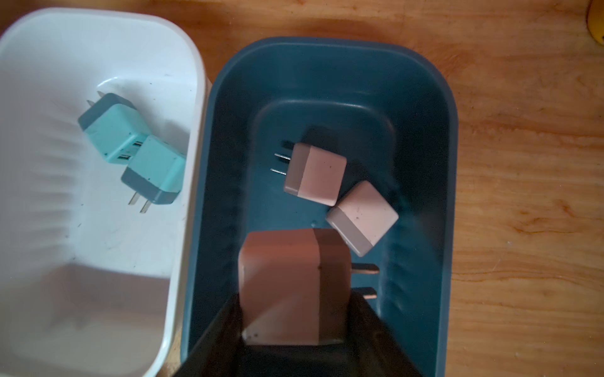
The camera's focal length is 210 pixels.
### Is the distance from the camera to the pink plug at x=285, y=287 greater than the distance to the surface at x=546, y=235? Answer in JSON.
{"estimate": false}

